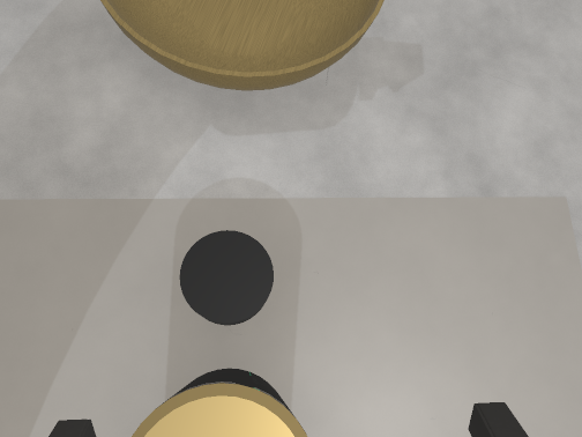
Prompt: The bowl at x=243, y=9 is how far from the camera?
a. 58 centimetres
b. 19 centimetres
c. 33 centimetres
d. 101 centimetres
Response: c

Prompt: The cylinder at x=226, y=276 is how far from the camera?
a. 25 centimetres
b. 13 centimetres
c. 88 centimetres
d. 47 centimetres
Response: a

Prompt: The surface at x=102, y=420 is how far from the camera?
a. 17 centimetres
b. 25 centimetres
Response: b

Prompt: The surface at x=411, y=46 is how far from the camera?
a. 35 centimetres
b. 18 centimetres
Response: a

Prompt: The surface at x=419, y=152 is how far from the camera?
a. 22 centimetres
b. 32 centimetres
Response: b

